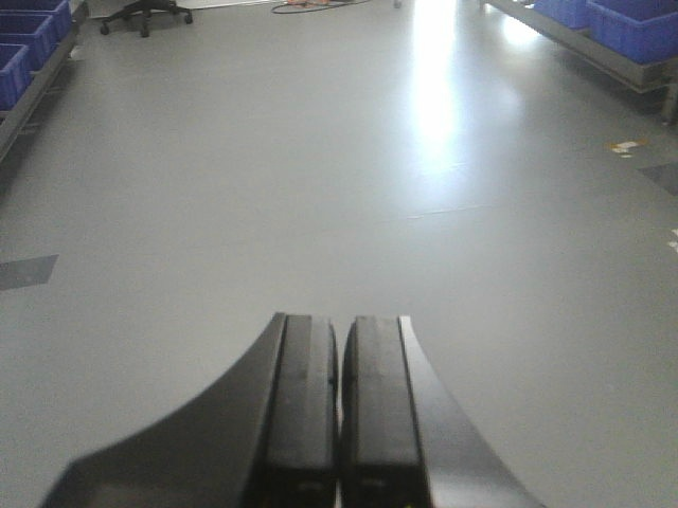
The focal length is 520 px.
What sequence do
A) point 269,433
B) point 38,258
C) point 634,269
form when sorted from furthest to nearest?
point 38,258 > point 634,269 > point 269,433

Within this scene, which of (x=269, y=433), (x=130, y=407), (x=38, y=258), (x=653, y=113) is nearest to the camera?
(x=269, y=433)

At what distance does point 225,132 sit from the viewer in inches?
90.16

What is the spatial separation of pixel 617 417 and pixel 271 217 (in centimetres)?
111.2

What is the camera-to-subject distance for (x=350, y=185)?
1.876 m

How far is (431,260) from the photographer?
4.976 ft

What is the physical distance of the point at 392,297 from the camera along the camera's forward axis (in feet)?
4.637

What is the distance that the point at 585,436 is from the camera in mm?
1059

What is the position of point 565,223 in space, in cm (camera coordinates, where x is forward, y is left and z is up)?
(160.4, -71.8, 2.5)

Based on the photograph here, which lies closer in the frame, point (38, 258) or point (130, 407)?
point (130, 407)

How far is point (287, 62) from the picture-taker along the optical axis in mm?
2889

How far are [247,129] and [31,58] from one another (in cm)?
113.1

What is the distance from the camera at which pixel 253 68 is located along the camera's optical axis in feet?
9.418

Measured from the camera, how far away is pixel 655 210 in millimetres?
1622

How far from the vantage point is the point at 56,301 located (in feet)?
4.991

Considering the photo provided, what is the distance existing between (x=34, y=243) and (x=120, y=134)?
0.766 m

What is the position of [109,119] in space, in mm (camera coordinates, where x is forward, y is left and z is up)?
(2497, 1026, 533)

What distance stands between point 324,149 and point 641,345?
1281 mm

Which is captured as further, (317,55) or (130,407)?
(317,55)

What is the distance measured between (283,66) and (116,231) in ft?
4.889

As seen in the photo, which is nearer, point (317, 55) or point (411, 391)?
point (411, 391)

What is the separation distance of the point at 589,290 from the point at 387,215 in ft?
2.051

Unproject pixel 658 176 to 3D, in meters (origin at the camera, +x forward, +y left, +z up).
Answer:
(1.763, -1.096, 0.185)
